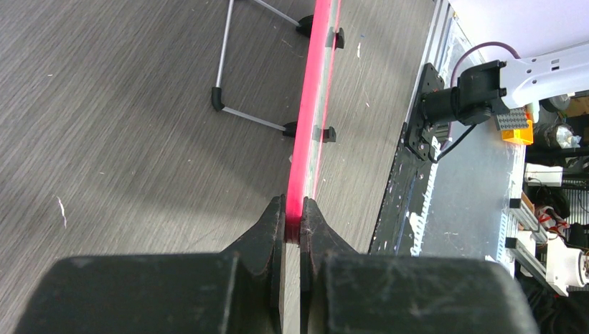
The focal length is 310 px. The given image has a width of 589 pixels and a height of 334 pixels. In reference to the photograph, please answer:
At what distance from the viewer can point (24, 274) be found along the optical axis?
23.4 cm

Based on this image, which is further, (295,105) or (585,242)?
(585,242)

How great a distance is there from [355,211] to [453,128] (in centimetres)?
35.8

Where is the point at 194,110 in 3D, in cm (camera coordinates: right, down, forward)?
(-10.5, -5.9, 32.5)

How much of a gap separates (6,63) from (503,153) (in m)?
1.019

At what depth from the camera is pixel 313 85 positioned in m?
0.126

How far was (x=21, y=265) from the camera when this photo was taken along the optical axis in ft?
0.765

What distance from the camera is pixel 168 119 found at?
30.9cm

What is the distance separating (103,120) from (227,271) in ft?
0.965

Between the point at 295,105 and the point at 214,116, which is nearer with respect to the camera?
the point at 214,116

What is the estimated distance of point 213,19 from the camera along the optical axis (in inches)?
13.66

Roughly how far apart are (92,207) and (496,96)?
547 mm

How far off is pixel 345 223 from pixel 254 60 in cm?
25.4

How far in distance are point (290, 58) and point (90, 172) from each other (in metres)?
0.270

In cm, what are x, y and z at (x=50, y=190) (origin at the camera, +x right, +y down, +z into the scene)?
(-19.6, 1.9, 24.7)

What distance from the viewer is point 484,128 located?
0.787 metres

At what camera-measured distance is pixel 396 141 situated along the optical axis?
546 mm

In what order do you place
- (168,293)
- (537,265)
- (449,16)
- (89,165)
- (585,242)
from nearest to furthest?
(168,293) → (89,165) → (449,16) → (537,265) → (585,242)

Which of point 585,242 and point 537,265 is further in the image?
point 585,242

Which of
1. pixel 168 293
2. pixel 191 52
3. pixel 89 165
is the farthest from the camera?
pixel 191 52

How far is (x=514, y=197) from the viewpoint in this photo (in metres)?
0.864

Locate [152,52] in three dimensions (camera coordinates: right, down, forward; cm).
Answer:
(-14.0, -11.2, 30.4)

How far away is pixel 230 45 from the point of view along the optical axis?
0.358m
